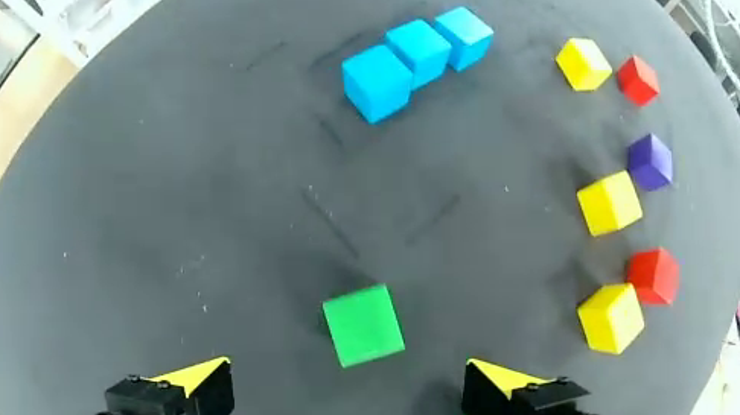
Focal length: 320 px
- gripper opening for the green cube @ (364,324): 2.9 centimetres
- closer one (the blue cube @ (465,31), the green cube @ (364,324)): The green cube
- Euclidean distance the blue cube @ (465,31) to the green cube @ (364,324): 18.6 centimetres
